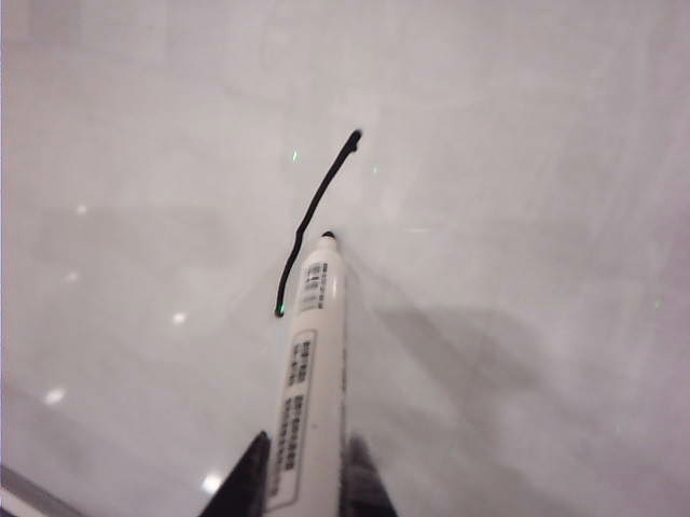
Of the two, the point at [197, 185] and the point at [602, 373], which one is farther back?
(A) the point at [197, 185]
(B) the point at [602, 373]
(A) the point at [197, 185]
Find the depth of the point at [526, 415].
(A) 28 centimeters
(B) 17 centimeters
(B) 17 centimeters
distance the point at [602, 373] and the point at [622, 316]
In centimetres, please.
2 centimeters.
